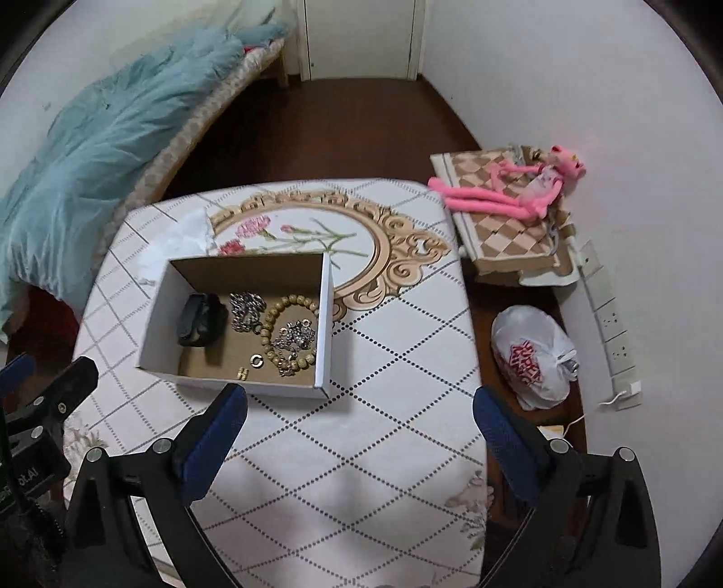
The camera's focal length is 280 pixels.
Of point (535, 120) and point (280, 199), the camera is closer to point (280, 199).
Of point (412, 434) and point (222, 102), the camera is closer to point (412, 434).
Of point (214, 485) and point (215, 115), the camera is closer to point (214, 485).
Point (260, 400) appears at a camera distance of 24.9cm.
